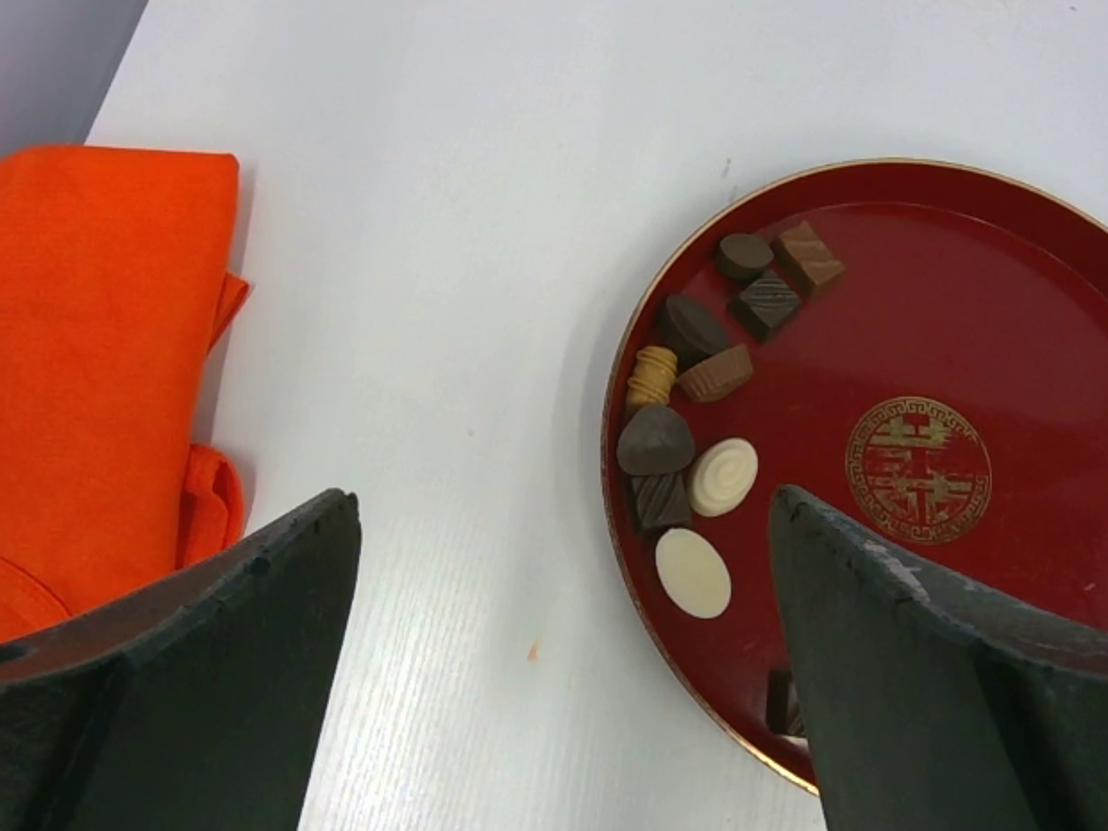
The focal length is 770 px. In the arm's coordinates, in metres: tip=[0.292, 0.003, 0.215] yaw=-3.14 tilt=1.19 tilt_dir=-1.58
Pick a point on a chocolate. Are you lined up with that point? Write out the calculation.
Chocolate: at (767, 304)
Going straight down, the gripper lands at: (555, 586)
Offset right in the picture ≈ 0.100 m
Offset up in the picture ≈ 0.128 m
Picture right, in the arm's axes = (cos(yaw), sin(yaw)) = (cos(-3.14), sin(-3.14)) = (-1.000, -0.002)
Picture up, in the arm's axes = (-sin(yaw), cos(yaw)) = (0.002, -1.000)
Move = offset right · picture right + offset up · picture up = 0.100 · (-1.000, -0.002) + 0.128 · (0.002, -1.000) = (-0.100, -0.128) m
New position = tip + move = (0.292, 0.003) + (-0.100, -0.128) = (0.192, -0.125) m
Length of the move = √((-0.100)² + (-0.128)²) = 0.162 m
Lined up (within 0.02 m)? 0.162 ≥ 0.02, so no
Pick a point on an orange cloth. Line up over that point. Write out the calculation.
Orange cloth: at (15, 492)
Going straight down, the gripper lands at: (555, 586)
Offset right in the picture ≈ -0.229 m
Offset up in the picture ≈ 0.037 m
Picture right, in the arm's axes = (cos(yaw), sin(yaw)) = (cos(-3.14), sin(-3.14)) = (-1.000, -0.002)
Picture up, in the arm's axes = (-sin(yaw), cos(yaw)) = (0.002, -1.000)
Move = offset right · picture right + offset up · picture up = -0.229 · (-1.000, -0.002) + 0.037 · (0.002, -1.000) = (0.229, -0.037) m
New position = tip + move = (0.292, 0.003) + (0.229, -0.037) = (0.521, -0.034) m
Length of the move = √(0.229² + (-0.037)²) = 0.232 m
Already lined up (within 0.02 m)? 0.232 ≥ 0.02, so no
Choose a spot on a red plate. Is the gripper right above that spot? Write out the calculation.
Red plate: at (1003, 333)
Going straight down, the gripper lands at: (555, 586)
Offset right in the picture ≈ 0.223 m
Offset up in the picture ≈ 0.121 m
Picture right, in the arm's axes = (cos(yaw), sin(yaw)) = (cos(-3.14), sin(-3.14)) = (-1.000, -0.002)
Picture up, in the arm's axes = (-sin(yaw), cos(yaw)) = (0.002, -1.000)
Move = offset right · picture right + offset up · picture up = 0.223 · (-1.000, -0.002) + 0.121 · (0.002, -1.000) = (-0.223, -0.121) m
New position = tip + move = (0.292, 0.003) + (-0.223, -0.121) = (0.069, -0.118) m
Length of the move = √((-0.223)² + (-0.121)²) = 0.254 m
Lined up (within 0.02 m)? 0.254 ≥ 0.02, so no
